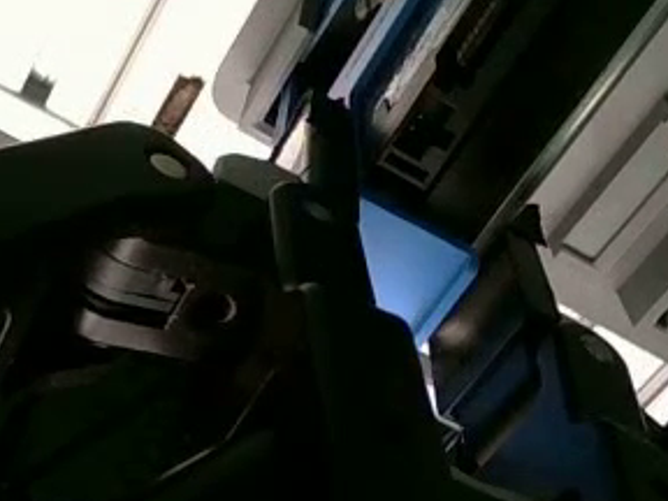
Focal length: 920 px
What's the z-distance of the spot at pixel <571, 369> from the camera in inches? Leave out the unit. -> 4.5
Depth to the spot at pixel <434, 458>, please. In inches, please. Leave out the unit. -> 3.2
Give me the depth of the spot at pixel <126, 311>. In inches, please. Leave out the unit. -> 4.1
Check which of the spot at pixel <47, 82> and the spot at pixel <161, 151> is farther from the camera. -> spot at pixel <47, 82>
